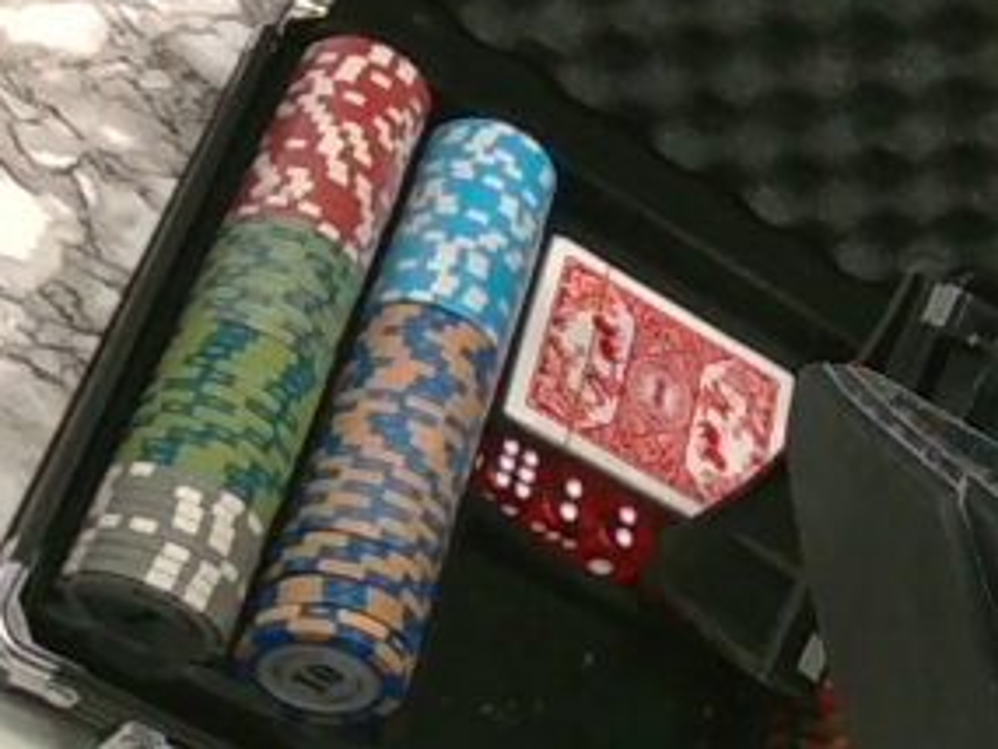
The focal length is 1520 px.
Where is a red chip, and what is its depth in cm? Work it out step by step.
Position in the image: (344, 124)
Edges: (275, 114), (404, 168)
Size in the image = √((404 − 275)² + (168 − 114)²) = 140 px
Physical size ≈ 3.7 cm
Distance = focal length × physical size / size in the image = 1520 × 3.7 / 140 = 40.2 cm
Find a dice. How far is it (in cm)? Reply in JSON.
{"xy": [551, 491], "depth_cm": 40.2}
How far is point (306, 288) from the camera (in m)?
0.37
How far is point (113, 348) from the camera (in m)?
0.35
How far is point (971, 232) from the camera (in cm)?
46.6
